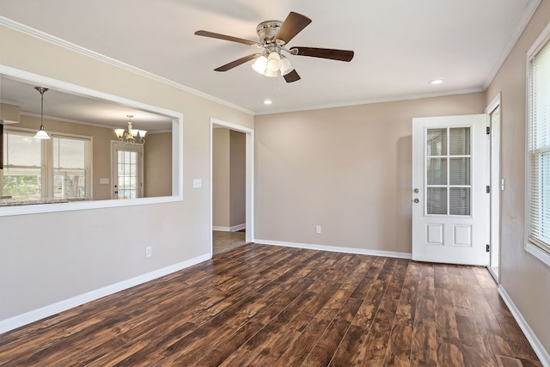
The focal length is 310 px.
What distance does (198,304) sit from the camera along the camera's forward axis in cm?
296

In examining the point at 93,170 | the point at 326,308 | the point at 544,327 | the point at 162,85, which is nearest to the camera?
the point at 544,327

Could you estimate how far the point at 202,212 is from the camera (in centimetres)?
458

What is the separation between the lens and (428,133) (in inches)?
173

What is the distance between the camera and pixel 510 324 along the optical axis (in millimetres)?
2521

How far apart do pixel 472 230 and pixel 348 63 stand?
2.85 metres

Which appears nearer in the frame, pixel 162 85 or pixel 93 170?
pixel 162 85

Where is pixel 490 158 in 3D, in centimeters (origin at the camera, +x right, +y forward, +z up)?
(290, 412, 34)

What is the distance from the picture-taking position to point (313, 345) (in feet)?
7.36

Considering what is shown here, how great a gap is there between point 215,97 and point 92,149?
3.83 metres

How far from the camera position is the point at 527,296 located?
2371mm

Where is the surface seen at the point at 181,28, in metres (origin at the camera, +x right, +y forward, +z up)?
(-0.78, 2.57, 1.30)

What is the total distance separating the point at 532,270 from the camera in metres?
2.26

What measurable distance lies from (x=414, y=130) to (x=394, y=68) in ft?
4.22

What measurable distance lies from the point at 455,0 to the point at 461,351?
2471mm

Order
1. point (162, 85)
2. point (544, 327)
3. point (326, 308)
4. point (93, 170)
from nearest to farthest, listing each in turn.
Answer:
point (544, 327) < point (326, 308) < point (162, 85) < point (93, 170)

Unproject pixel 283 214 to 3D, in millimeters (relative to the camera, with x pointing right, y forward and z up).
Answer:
(149, 5578, -564)

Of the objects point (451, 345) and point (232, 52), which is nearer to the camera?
point (451, 345)

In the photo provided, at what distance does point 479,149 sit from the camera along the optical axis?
13.6 feet

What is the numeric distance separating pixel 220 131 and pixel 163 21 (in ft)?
15.2

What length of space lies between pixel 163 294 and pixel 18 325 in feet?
3.88

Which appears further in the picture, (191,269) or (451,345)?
(191,269)

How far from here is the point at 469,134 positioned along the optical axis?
13.8 ft
